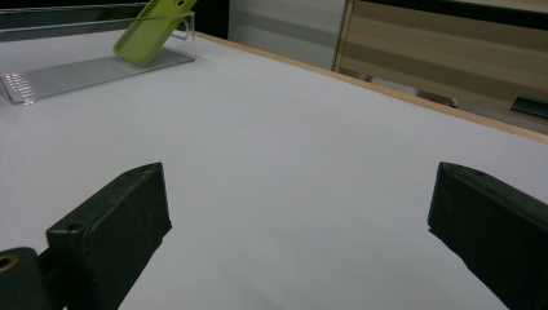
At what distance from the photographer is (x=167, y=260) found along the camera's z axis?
0.556 feet

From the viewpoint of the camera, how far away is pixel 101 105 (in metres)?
0.32

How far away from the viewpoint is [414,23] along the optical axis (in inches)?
48.91

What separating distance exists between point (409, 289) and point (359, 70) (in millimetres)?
1479

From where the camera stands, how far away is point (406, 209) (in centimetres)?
22.2

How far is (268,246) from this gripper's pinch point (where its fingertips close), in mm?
89

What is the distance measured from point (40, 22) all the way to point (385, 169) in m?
0.40

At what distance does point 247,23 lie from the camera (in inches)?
67.77

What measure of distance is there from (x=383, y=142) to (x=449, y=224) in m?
0.23

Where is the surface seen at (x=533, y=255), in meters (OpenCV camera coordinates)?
(0.059, 0.023, 0.064)

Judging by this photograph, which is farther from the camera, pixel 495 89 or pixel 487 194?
pixel 495 89

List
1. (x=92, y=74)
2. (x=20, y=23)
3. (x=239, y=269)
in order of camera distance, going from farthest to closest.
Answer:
(x=92, y=74) > (x=20, y=23) > (x=239, y=269)

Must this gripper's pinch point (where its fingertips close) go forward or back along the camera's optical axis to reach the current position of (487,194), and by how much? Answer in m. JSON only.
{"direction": "back", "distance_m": 0.038}

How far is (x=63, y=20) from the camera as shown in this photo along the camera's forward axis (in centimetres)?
32.4

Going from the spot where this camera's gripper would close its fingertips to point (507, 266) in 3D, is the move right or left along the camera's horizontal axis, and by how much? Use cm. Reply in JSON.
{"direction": "right", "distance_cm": 5.0}

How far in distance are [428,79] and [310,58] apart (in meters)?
0.61

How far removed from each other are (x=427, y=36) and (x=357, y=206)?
51.95 inches

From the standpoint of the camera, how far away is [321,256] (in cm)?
18.1

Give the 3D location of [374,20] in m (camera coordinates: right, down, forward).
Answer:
(0.484, -0.648, 1.330)

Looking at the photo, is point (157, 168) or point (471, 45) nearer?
point (157, 168)

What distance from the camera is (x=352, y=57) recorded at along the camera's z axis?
1.48 meters

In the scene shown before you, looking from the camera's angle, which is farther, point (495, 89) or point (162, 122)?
point (495, 89)

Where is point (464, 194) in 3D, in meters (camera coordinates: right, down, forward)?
(0.056, 0.011, 0.081)

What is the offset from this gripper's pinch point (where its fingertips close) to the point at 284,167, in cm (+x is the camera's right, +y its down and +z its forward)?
(0.2, 0.2, 14.2)

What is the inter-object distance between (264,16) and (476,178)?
1.76 metres

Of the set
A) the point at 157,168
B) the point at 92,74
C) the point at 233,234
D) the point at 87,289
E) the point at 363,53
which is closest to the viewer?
the point at 87,289

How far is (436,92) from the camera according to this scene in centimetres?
132.8
